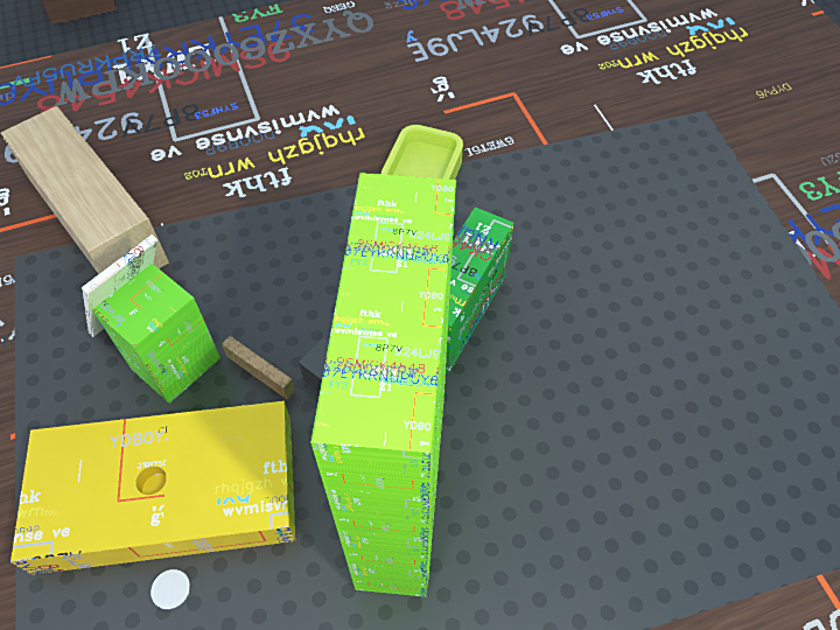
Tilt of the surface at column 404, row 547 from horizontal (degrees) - 90°
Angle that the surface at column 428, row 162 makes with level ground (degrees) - 0°
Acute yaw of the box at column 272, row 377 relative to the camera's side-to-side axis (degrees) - 36°
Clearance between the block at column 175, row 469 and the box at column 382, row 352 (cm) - 4.2 cm
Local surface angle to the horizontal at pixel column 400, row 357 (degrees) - 0°
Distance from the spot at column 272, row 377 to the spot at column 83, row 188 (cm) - 20.6 cm
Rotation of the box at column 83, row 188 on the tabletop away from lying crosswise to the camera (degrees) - 51°
